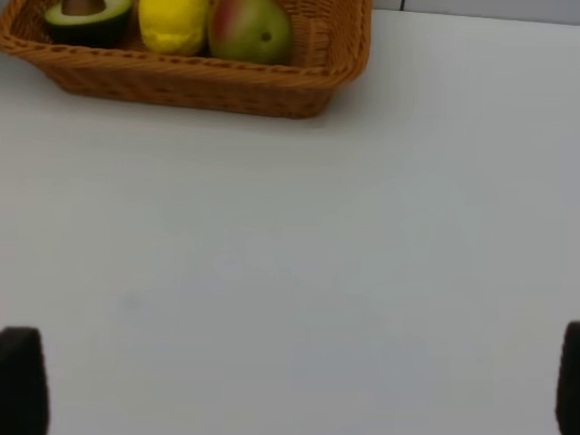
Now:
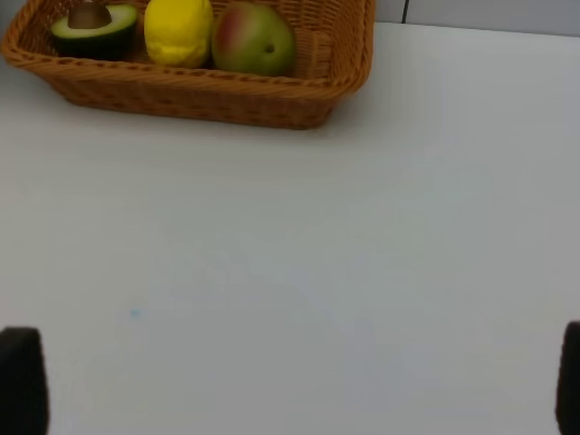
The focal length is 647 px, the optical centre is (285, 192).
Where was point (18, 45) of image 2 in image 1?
[11, 32]
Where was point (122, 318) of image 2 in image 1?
[118, 309]
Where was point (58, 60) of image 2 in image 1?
[52, 48]
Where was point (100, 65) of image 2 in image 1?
[95, 52]
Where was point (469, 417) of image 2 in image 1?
[468, 407]
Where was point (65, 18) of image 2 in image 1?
[58, 5]
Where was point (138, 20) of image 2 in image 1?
[132, 7]
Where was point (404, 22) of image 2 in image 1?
[402, 9]
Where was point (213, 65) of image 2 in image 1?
[209, 53]
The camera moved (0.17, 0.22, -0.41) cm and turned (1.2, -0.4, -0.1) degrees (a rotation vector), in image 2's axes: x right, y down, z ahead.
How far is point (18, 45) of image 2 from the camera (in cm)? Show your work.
Same point in image 1: (11, 32)
Lens distortion: small
With the camera's turn undone = (11, 32) rotated by (-1.2, 0.4, 0.1) degrees = (18, 46)
Disparity in y = 46 - 45 = 1 px, too small to triangulate
Depth ≈ 52.3 cm
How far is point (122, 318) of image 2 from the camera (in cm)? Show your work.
Same point in image 1: (118, 309)
Lens distortion: small
With the camera's turn undone = (118, 309) rotated by (-1.2, 0.4, 0.1) degrees = (122, 323)
Disparity in y = 323 - 318 = 5 px, too small to triangulate
Depth ≈ 43.5 cm
